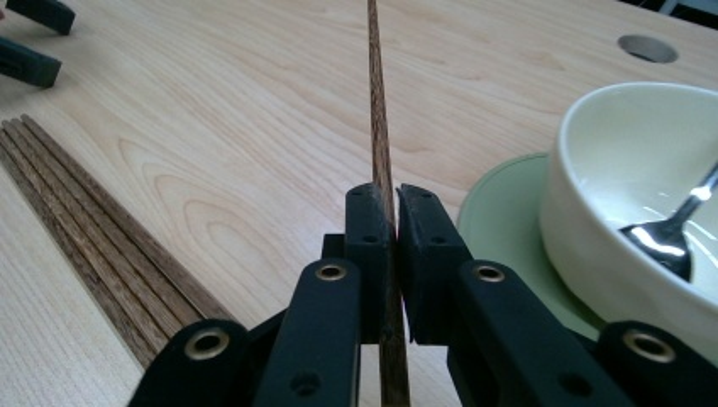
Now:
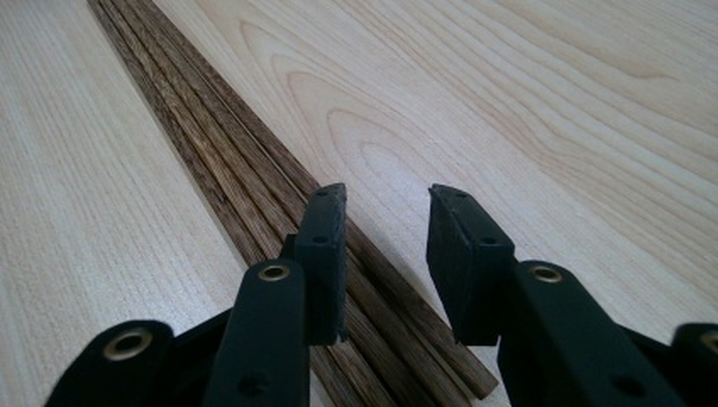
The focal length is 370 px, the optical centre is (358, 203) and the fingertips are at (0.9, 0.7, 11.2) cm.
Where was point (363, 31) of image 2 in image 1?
[215, 138]
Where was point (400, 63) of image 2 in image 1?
[242, 160]
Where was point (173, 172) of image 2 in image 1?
[57, 265]
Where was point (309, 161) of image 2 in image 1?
[168, 243]
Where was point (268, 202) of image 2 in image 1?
[132, 277]
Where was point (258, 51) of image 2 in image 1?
[132, 162]
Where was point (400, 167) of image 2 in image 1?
[237, 238]
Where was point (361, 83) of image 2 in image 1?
[211, 179]
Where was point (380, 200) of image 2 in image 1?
[223, 268]
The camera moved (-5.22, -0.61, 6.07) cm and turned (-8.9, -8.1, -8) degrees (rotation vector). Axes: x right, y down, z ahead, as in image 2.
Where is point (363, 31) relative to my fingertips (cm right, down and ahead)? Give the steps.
Match in image 1: (215, 138)
Lens distortion: small
Without the rotation = (215, 138) rotated by (8.9, 8.1, 8) degrees = (282, 65)
Parallax in x = 282 - 363 = -81 px
Pixels from centre = 282 - 358 = -76 px
Depth = (focal length · move right - pixels from centre · move ahead) / parallax = (370 · (-5.22) - (-76) · 6.07) / (-81) = (-1931.4 - (-461.32)) / (-81) = -1470.08 / (-81) = 18.1 cm
Right of the camera = (x - centre x) · depth / focal length = (363 - 358) · 18.1 / 370 = 0.2 cm
Down from the camera = (y - centre y) · depth / focal length = (31 - 203) · 18.1 / 370 = -8.4 cm
From the fingertips = (right, down, depth) - fingertips = (0.2, -8.4, 18.1) - (0.9, 0.7, 11.2) = (-0.7, -9.1, 6.9) cm
Between the fingers? no
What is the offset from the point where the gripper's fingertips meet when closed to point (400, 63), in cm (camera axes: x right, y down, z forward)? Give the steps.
Match in image 1: (242, 160)
Lens distortion: small
Without the rotation = (242, 160) rotated by (8.9, 8.1, 8) degrees = (305, 90)
Parallax in x = 305 - 400 = -95 px
Pixels from centre = 305 - 358 = -53 px
Depth = (focal length · move right - pixels from centre · move ahead) / parallax = (370 · (-5.22) - (-53) · 6.07) / (-95) = (-1931.4 - (-321.71)) / (-95) = -1609.69 / (-95) = 16.9 cm
Right of the camera = (x - centre x) · depth / focal length = (400 - 358) · 16.9 / 370 = 1.9 cm
Down from the camera = (y - centre y) · depth / focal length = (63 - 203) · 16.9 / 370 = -6.4 cm
From the fingertips = (right, down, depth) - fingertips = (1.9, -6.4, 16.9) - (0.9, 0.7, 11.2) = (1.0, -7.1, 5.7) cm
Between the fingers? no
